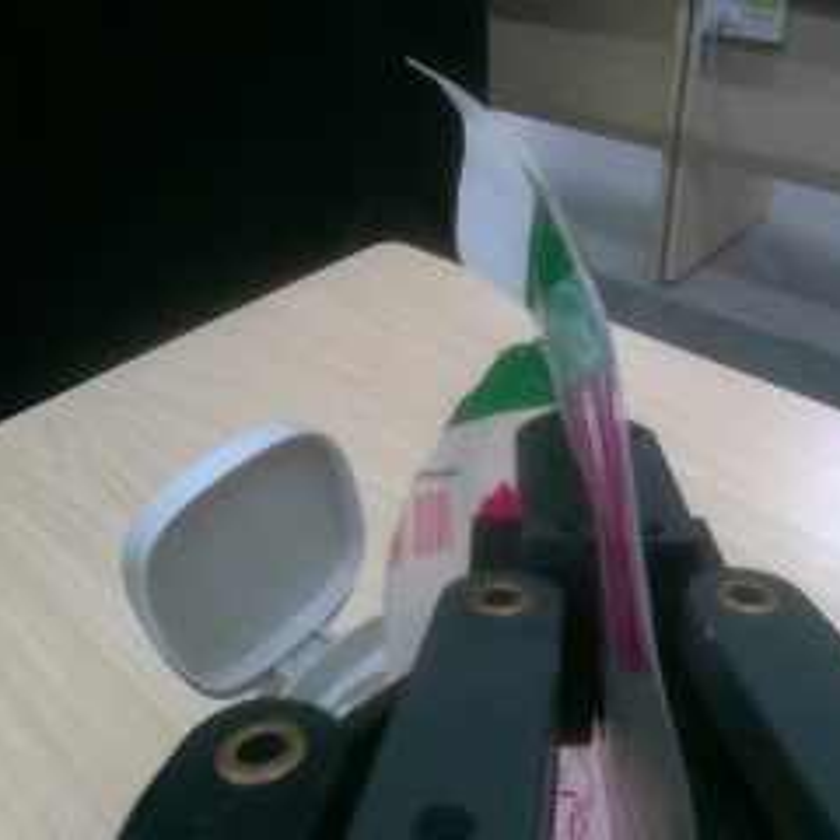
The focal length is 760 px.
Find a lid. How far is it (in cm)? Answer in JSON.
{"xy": [243, 551], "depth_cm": 22.4}
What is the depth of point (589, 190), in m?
2.575
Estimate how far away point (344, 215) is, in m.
1.377
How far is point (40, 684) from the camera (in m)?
0.361
